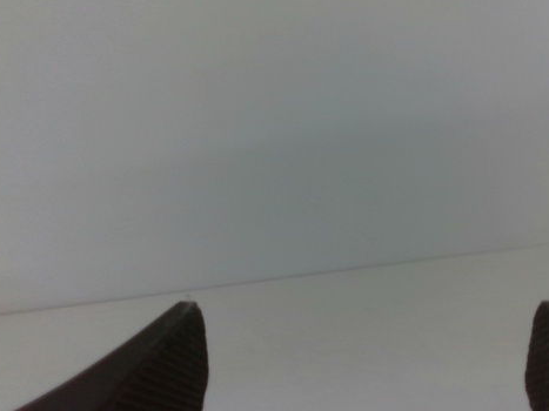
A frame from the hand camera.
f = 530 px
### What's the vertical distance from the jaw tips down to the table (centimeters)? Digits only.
25.3

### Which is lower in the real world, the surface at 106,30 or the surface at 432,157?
surface at 432,157

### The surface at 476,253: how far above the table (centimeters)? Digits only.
0.0

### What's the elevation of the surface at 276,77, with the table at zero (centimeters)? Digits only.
23.6

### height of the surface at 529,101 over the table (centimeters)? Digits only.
17.7

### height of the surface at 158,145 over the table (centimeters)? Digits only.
17.7

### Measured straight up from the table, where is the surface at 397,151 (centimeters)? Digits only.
13.9

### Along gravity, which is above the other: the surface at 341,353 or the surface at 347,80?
surface at 347,80

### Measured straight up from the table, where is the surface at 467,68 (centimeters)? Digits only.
21.9

